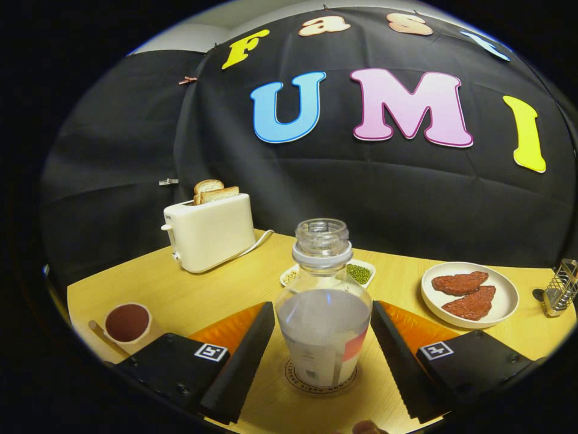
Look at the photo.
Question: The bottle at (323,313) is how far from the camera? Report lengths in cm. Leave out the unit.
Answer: 9.9

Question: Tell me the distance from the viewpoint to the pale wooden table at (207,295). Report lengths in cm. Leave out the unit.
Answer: 33.1

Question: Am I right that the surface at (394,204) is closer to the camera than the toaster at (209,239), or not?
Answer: nope

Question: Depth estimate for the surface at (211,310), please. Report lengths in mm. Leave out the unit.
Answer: 287

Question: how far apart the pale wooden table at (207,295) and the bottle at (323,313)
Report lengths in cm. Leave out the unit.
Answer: 31.3

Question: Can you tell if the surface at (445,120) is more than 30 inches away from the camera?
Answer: nope

